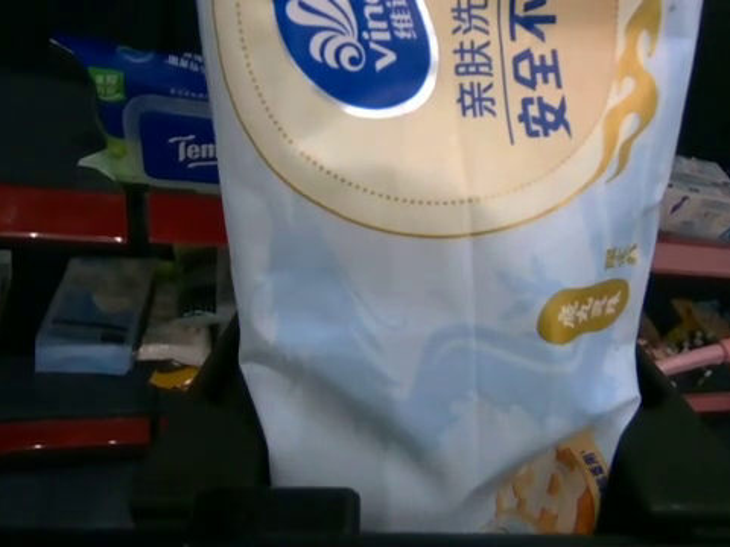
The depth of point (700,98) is 32.4 inches.
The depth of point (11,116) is 16.0 inches.
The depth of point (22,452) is 25.7 inches.
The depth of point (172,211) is 15.5 inches.
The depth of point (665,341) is 39.5 inches.
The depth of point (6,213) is 14.7 inches.
